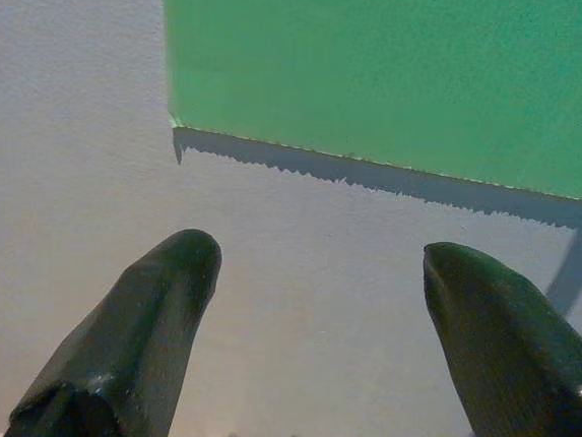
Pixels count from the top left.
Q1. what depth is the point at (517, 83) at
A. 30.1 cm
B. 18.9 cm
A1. B

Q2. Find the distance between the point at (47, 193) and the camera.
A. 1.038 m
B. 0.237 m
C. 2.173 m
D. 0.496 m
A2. B

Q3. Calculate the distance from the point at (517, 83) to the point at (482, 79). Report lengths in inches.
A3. 0.6 in.

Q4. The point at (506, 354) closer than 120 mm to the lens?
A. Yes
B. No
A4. A

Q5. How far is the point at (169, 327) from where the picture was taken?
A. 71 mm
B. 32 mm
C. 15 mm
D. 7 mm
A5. A

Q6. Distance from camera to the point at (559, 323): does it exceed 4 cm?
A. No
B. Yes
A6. B

